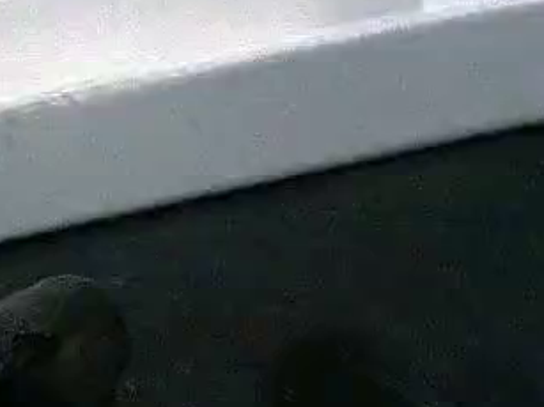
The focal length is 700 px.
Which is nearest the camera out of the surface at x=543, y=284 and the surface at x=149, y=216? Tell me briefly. Going with the surface at x=543, y=284.
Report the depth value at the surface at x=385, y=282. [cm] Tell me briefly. Somewhere near 17.2 cm.
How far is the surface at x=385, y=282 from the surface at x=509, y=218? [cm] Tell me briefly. They're about 3.7 cm apart.
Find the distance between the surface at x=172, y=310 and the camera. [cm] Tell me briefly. 17.8 cm from the camera.
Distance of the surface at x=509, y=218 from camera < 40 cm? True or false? true
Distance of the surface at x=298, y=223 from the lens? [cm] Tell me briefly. 19.1 cm, roughly.
